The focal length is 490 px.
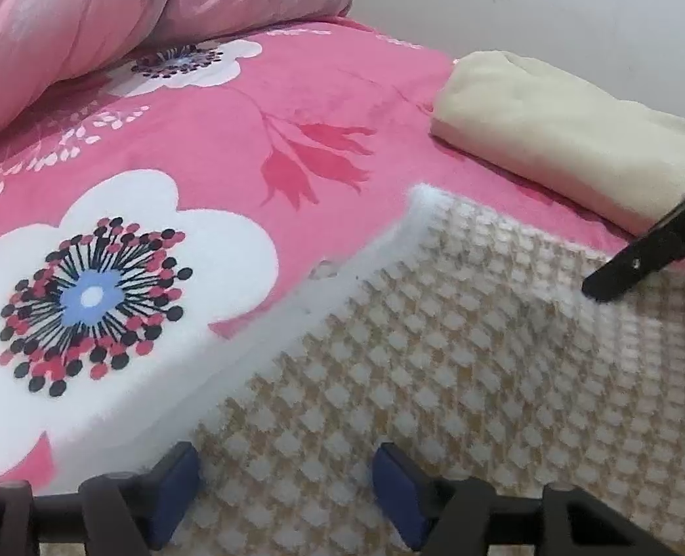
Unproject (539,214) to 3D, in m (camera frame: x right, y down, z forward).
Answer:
(0.149, -0.051, 0.348)

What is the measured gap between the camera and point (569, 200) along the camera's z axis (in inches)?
14.52

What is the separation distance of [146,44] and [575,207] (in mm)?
559

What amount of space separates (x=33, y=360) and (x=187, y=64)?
0.446 meters

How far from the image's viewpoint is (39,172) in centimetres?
36.9

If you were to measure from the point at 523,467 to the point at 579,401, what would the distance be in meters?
0.044

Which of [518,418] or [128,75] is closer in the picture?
[518,418]

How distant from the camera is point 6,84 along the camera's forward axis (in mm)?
362

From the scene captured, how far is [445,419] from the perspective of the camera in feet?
0.575

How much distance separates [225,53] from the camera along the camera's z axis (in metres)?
0.585

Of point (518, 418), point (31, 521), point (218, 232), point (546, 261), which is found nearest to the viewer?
point (31, 521)

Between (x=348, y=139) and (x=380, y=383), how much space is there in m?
0.286

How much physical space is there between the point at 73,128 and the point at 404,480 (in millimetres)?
473

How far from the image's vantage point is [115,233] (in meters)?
0.318

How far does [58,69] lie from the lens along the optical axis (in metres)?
0.420

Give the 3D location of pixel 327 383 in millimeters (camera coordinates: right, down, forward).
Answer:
(-5, 39, 178)

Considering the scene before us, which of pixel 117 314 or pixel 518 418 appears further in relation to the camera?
pixel 117 314

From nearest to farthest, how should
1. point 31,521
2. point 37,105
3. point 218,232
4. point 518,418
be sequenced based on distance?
point 31,521, point 518,418, point 218,232, point 37,105

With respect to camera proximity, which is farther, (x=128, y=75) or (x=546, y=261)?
(x=128, y=75)

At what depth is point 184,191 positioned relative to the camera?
355 millimetres

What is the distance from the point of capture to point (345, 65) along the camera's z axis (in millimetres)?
563

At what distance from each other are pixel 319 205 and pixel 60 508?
287 mm

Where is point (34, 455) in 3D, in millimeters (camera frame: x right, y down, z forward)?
(-154, 86, 199)
